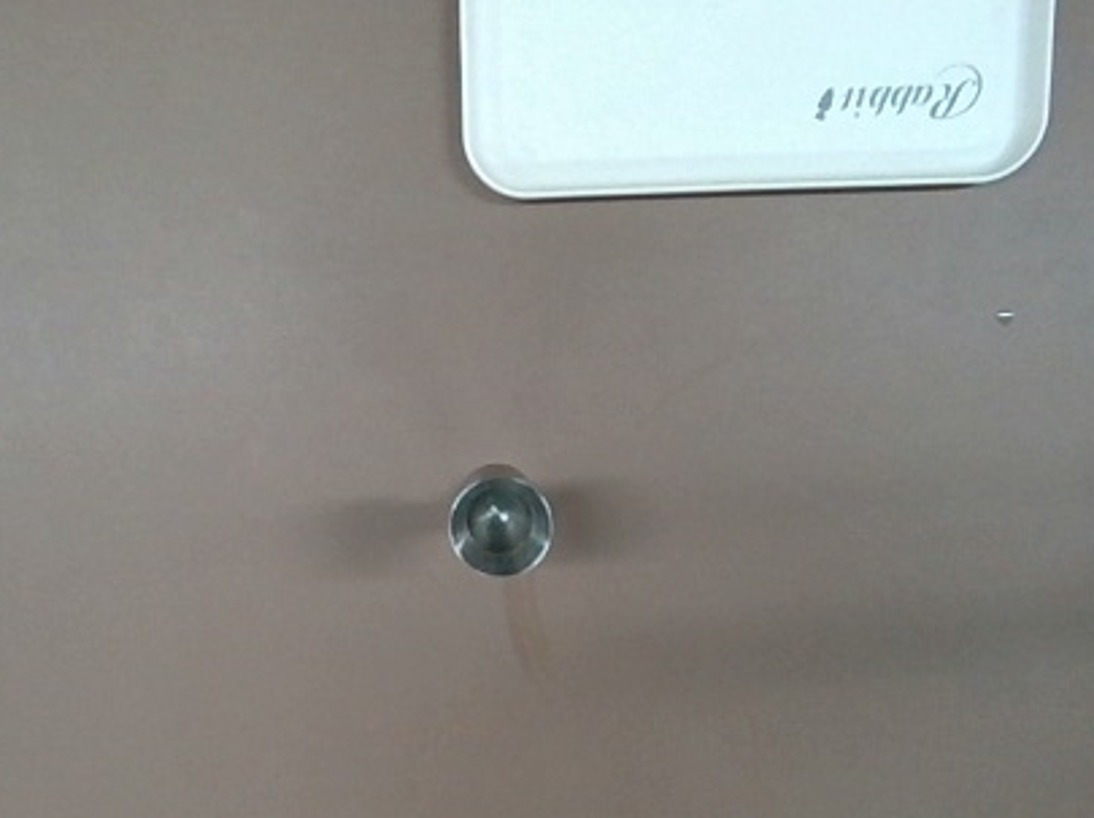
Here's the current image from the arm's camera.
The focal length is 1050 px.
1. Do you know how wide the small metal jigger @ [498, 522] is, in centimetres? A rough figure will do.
6 cm
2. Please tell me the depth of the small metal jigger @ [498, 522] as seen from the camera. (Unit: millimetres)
584 mm
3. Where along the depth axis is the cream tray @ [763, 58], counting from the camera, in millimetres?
558 mm
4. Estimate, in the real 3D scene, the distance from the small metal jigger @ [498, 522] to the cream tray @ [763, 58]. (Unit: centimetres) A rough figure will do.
29 cm
